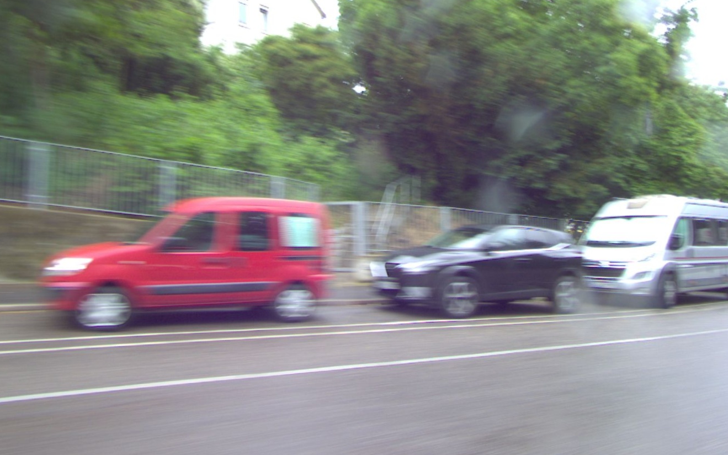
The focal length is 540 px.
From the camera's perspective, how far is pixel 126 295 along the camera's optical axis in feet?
22.8

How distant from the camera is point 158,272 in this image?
275 inches

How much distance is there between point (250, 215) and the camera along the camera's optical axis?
29.5 ft

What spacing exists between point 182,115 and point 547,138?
10.3 m

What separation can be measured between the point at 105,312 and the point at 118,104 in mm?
9535

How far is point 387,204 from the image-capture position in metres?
14.8

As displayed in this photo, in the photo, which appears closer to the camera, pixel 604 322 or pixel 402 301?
pixel 604 322

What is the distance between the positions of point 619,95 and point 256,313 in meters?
12.7

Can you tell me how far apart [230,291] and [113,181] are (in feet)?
15.7

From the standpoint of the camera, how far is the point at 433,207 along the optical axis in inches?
663

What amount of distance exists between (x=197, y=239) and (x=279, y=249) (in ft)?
4.60

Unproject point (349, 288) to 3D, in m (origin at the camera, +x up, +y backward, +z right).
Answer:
(-1.17, -10.81, -0.30)

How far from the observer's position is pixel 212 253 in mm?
7310

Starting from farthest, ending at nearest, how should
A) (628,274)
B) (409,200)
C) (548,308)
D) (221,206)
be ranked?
(409,200)
(628,274)
(548,308)
(221,206)

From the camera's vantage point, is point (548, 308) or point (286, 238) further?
point (548, 308)

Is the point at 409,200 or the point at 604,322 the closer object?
the point at 604,322

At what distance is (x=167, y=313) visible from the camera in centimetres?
762

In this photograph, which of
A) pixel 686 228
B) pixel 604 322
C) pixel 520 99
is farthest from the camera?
pixel 520 99

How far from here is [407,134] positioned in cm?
1802

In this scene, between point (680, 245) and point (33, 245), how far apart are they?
13.6m

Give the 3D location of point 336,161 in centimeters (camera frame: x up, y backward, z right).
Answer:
(188, -1611, -82)

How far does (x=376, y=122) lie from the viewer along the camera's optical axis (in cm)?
1747

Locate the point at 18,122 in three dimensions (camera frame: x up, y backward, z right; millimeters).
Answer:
(2004, -10325, -6841)
